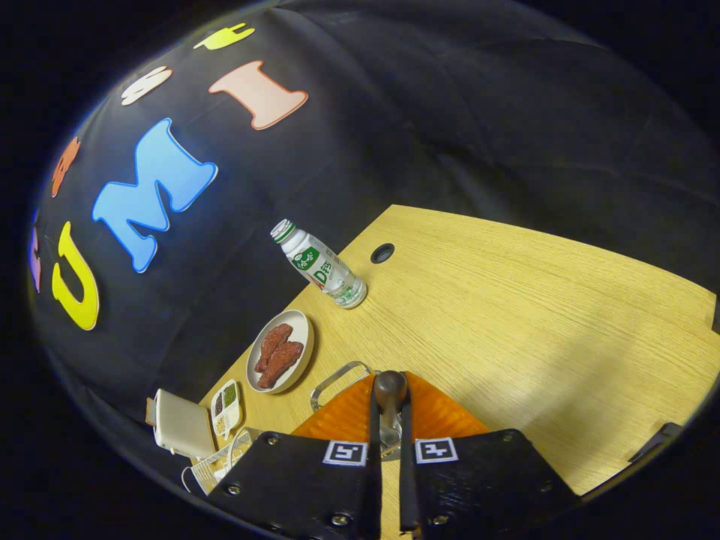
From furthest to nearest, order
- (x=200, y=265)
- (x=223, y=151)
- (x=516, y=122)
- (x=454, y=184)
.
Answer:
(x=454, y=184) → (x=200, y=265) → (x=223, y=151) → (x=516, y=122)

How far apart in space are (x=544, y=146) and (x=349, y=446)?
0.54m

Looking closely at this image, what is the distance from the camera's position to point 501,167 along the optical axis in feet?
1.48

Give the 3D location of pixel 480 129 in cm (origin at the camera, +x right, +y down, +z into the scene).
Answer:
(25.0, -36.5, 41.1)

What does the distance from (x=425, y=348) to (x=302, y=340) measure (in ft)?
0.84

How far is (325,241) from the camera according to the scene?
2.176 ft

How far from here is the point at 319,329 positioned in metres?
0.45

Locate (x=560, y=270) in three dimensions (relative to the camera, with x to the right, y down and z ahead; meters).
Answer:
(0.235, -0.002, 0.220)

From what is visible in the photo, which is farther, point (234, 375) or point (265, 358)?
point (234, 375)

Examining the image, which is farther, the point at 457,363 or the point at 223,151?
the point at 223,151

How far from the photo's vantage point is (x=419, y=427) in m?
0.08

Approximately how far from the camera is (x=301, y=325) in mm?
479

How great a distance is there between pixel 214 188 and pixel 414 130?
0.54 meters

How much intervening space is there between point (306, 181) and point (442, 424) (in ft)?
2.08

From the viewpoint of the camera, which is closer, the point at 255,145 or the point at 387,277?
the point at 387,277

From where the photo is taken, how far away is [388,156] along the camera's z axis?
2.056 ft

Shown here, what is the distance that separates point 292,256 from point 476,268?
0.28 m

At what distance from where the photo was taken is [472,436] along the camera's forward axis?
0.06 meters

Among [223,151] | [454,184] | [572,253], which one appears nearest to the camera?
[572,253]

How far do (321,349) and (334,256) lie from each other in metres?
0.18

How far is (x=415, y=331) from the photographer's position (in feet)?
1.02

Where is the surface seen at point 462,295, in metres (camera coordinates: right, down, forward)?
(0.135, 0.039, 0.303)

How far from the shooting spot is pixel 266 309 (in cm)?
65.0
